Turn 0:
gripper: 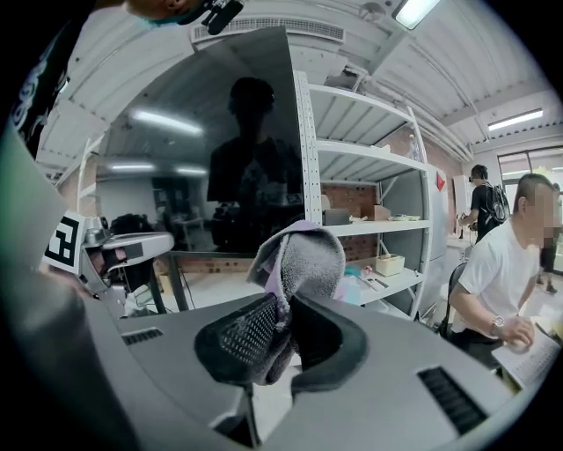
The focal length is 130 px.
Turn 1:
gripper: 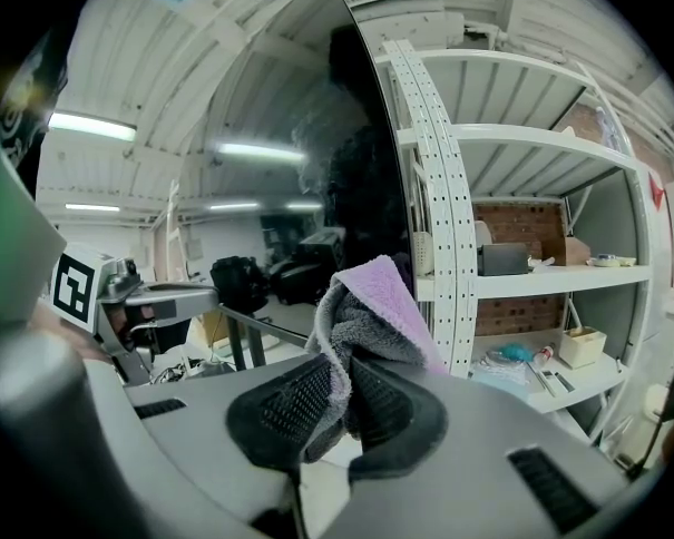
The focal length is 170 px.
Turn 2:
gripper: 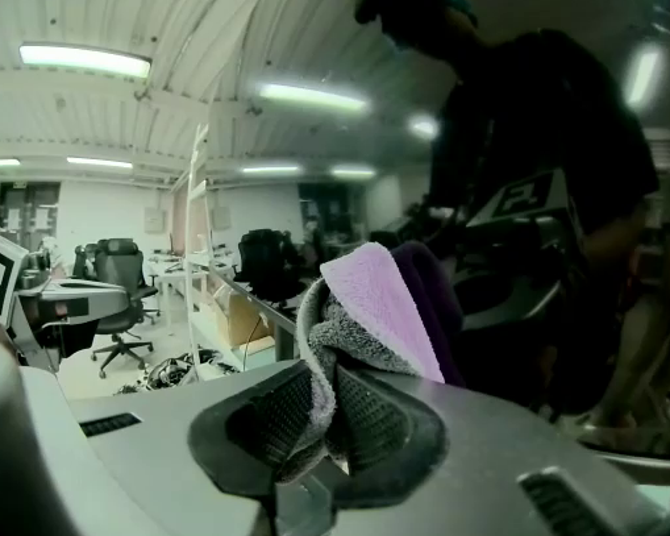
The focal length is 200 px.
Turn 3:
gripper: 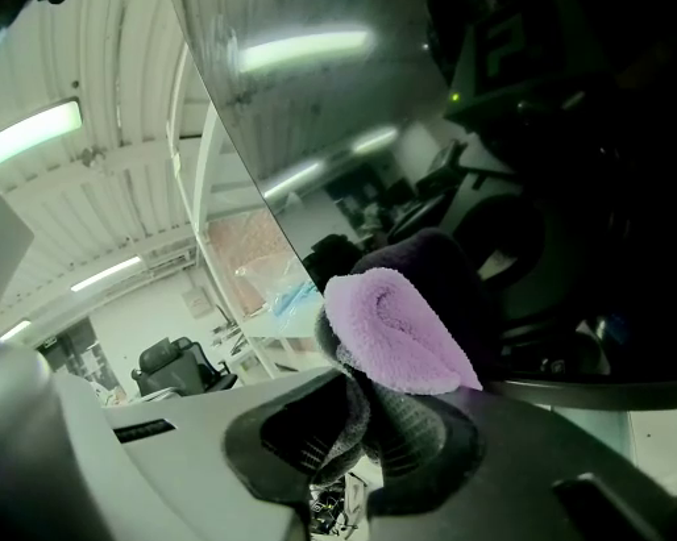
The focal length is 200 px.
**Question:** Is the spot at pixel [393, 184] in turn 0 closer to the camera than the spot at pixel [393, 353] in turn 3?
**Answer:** no

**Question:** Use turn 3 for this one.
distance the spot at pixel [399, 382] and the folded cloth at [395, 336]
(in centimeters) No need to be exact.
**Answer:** 2

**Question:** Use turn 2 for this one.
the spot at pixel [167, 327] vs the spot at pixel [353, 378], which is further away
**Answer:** spot at pixel [167, 327]

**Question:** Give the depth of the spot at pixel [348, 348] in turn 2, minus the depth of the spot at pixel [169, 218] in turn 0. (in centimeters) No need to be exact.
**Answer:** -20

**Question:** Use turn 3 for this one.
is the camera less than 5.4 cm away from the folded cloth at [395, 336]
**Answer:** no

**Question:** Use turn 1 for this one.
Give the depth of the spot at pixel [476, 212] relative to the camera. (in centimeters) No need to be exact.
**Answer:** 82

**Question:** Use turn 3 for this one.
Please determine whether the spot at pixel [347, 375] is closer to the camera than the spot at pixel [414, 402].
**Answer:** no

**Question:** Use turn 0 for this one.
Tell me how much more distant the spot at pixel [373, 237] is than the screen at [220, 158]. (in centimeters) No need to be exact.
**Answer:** 113

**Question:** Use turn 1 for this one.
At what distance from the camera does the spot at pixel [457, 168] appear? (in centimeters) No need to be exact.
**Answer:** 33

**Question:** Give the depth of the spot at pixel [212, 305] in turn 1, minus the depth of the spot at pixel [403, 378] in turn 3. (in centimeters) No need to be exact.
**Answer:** 10

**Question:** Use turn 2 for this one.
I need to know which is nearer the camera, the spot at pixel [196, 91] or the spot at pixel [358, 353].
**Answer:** spot at pixel [358, 353]

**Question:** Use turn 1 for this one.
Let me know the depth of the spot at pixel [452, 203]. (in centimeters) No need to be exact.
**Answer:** 34

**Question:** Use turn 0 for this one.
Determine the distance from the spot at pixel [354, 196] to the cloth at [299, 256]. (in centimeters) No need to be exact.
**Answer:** 147

